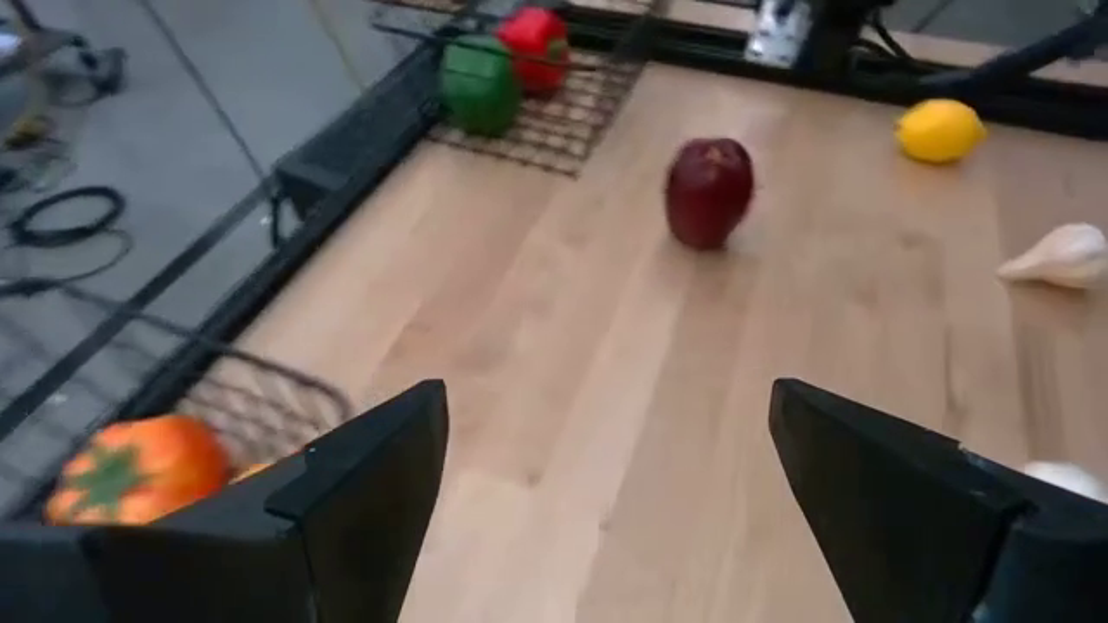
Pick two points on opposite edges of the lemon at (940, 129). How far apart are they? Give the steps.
Physical span ≈ 6.0 cm
Edge pixels: (940, 99), (940, 165)
Apparent span = 165 − 99 = 66 px
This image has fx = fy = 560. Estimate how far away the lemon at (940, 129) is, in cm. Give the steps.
Depth = focal length × physical span / apparent span = 560 × 6.0 / 66 = 50.9 cm
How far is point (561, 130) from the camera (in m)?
0.578
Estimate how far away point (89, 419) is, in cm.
36.2
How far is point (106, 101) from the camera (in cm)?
225.6
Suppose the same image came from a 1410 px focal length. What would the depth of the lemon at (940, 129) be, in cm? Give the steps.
Depth = focal length × physical span / apparent span = 1410 × 6.0 / 66 = 128.2 cm
